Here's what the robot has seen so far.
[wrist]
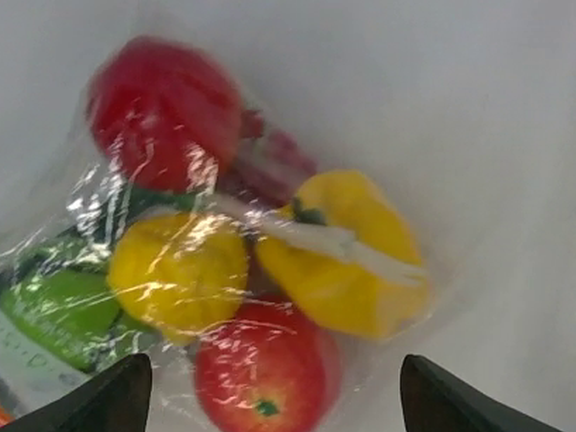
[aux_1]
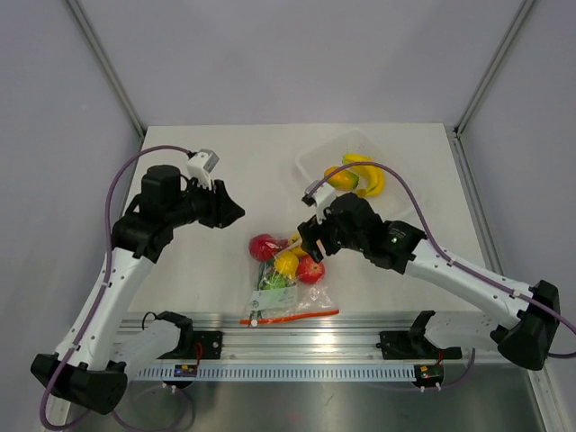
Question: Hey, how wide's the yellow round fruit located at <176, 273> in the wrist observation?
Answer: About 6.5 cm.

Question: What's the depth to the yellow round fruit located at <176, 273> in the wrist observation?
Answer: About 25.6 cm from the camera.

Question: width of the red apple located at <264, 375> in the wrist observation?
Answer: It's about 6.9 cm across.

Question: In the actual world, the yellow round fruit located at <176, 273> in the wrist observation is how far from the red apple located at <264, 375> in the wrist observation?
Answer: roughly 6.3 cm

